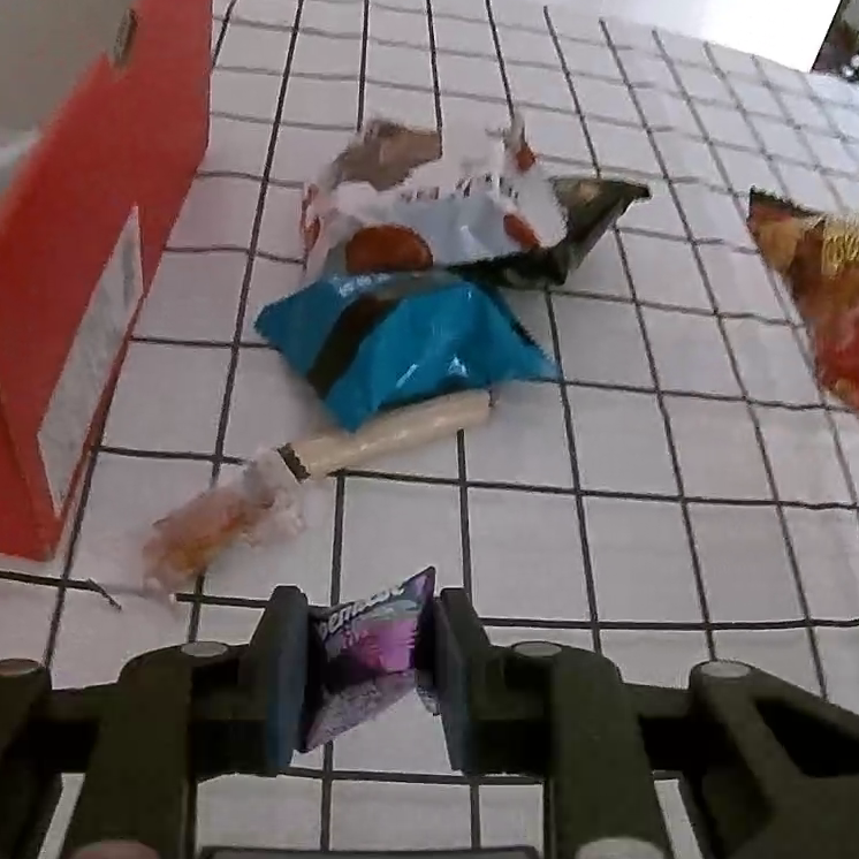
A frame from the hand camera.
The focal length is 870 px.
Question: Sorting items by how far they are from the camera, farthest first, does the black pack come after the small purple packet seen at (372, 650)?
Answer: no

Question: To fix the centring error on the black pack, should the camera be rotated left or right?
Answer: right

